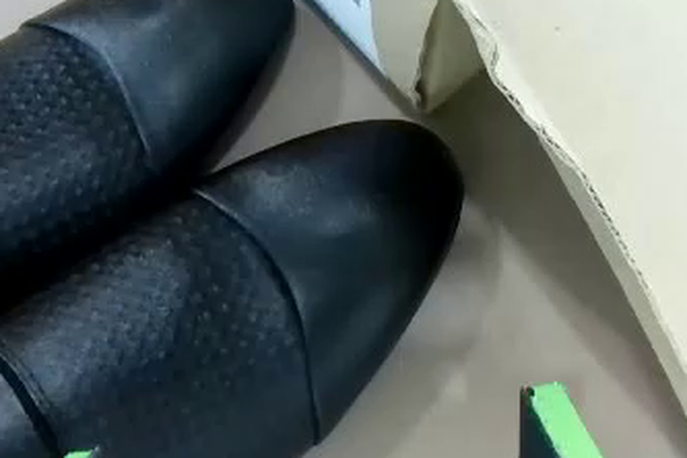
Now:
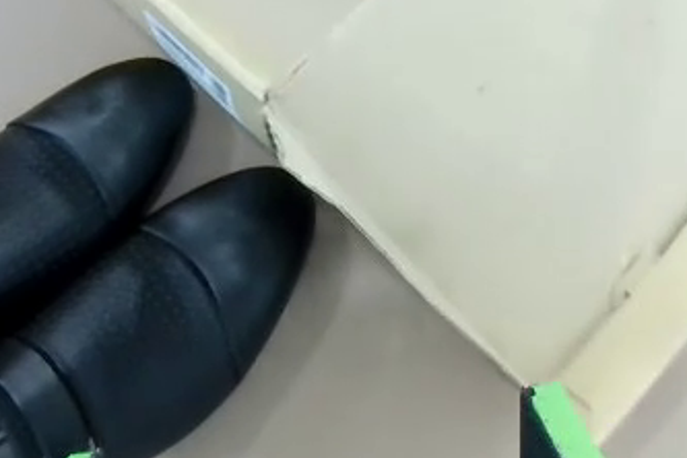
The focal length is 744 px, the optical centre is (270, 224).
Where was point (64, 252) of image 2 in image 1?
[72, 216]
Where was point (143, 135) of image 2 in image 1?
[213, 53]
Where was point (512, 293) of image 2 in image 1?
out of view
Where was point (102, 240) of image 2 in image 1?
[132, 205]
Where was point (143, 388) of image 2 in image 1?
[168, 444]
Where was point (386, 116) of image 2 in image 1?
[635, 40]
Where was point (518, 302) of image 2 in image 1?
out of view
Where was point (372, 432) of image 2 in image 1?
out of view
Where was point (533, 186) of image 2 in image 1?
out of view
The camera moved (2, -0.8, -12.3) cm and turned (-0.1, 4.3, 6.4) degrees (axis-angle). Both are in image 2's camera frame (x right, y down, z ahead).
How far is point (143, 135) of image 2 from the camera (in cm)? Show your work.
In image 1: (213, 53)
Lens distortion: small
With the camera's turn undone = (213, 53) rotated by (0.1, -4.3, -6.4) degrees = (137, 61)
Shift in y = 61 - 135 = -74 px
Pixels from centre = 61 - 224 = -163 px
Depth = (focal length · move down - pixels from centre · move ahead) / shift = (744 · (-0.8) - (-163) · (-12.3)) / (-74) = (-595.2 - 2004.9) / (-74) = -2600.1 / (-74) = 35.1 cm
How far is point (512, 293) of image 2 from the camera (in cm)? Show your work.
In image 1: out of view, so can't triangulate
Depth ≈ 32.4 cm
